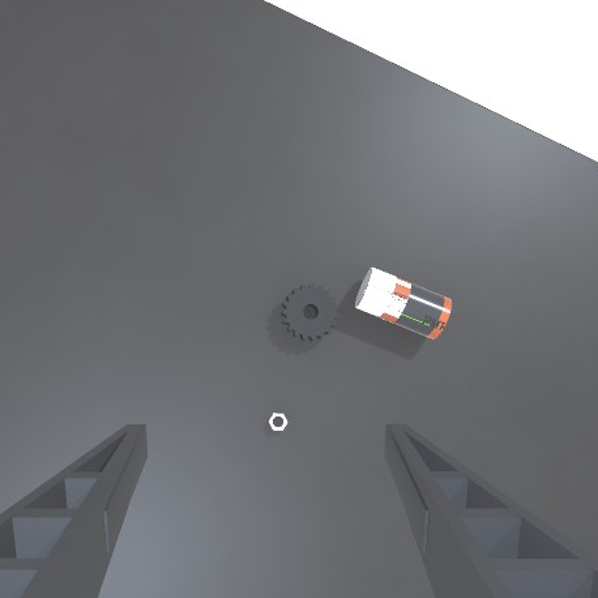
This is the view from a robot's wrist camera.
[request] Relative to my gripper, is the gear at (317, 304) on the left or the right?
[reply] right
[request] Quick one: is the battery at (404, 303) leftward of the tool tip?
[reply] no
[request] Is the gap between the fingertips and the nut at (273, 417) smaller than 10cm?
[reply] no
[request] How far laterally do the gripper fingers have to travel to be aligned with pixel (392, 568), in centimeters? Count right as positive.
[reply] 7.4
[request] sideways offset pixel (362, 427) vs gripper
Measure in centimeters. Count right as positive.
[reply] 5.8
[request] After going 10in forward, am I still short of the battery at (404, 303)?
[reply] no
